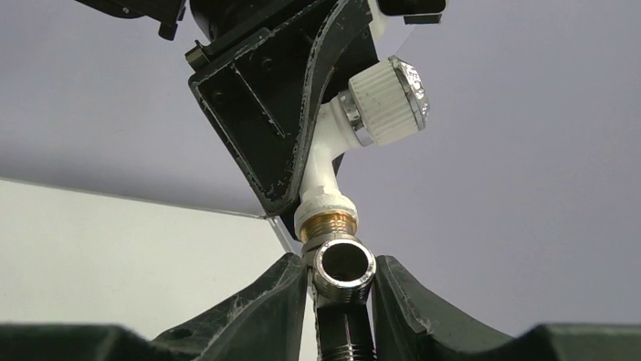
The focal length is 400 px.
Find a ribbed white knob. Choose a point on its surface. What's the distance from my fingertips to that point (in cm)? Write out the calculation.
Where the fingertips would meet: pixel (337, 263), depth ≈ 14.9 cm
Ribbed white knob: pixel (385, 88), depth ≈ 17.9 cm
Ahead = object depth - fingertip depth = 17.9 - 14.9 = 3.0 cm
Right of the fingertips ≈ 2.1 cm
Down from the fingertips ≈ -7.6 cm
Total distance = sqrt(ahead^2 + right^2 + down^2) = sqrt(3.0^2 + 2.1^2 + (-7.6)^2) = 8.4 cm
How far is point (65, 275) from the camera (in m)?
0.563
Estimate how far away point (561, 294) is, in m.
0.640
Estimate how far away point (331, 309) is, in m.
0.135
